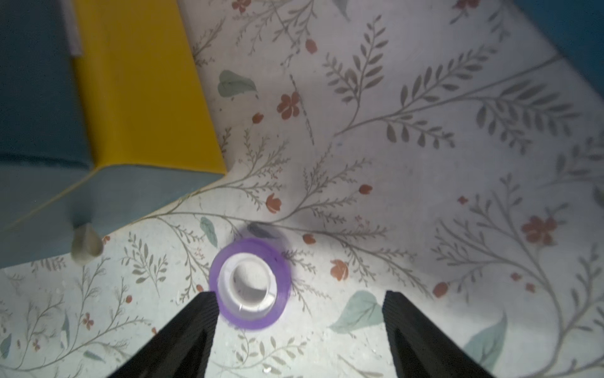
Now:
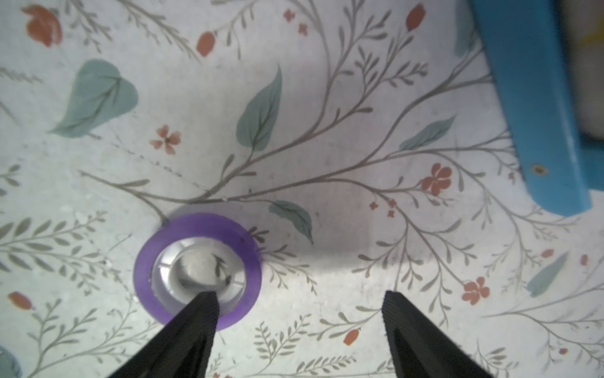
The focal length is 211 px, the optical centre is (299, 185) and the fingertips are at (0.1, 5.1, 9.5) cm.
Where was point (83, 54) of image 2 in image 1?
[357, 286]
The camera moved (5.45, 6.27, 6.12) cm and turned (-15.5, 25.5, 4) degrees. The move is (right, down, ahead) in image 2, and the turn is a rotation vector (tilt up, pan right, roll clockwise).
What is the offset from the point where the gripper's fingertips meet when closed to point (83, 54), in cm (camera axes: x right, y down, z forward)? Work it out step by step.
In image 1: (357, 286)
Lens distortion: small
With the camera's turn undone = (357, 286) rotated by (15.5, -25.5, -4) degrees = (264, 220)
Disparity in x = 264 - 83 = 181 px
Pixels from centre = 264 - 299 = -35 px
Depth = (focal length * move right - pixels from centre * move ahead) / disparity = (211 * 5.45 - (-35) * 6.12) / 181 = (1149.95 - (-214.2)) / 181 = 1364.15 / 181 = 7.5 cm
Right of the camera: about -7.7 cm
Down from the camera: about -4.4 cm
Offset = (right, down, depth) - fingertips = (-7.7, -4.4, 7.5) - (0.1, 5.1, 9.5) = (-7.8, -9.5, -2.0) cm
Between the fingers? no
